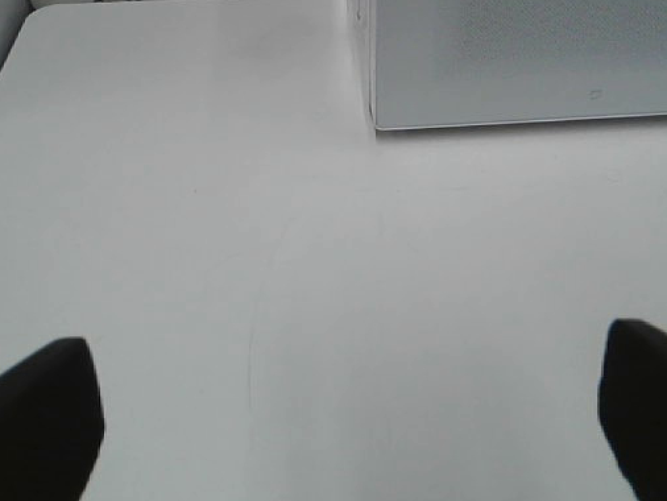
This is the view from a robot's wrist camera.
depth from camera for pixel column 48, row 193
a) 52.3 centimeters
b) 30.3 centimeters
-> a
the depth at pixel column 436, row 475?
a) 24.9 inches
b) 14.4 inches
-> b
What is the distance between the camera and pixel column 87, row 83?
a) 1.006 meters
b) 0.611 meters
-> b
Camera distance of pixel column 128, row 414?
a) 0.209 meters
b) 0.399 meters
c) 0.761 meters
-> b
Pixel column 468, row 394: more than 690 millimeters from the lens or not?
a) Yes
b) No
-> b
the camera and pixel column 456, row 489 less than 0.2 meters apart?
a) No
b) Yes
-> a
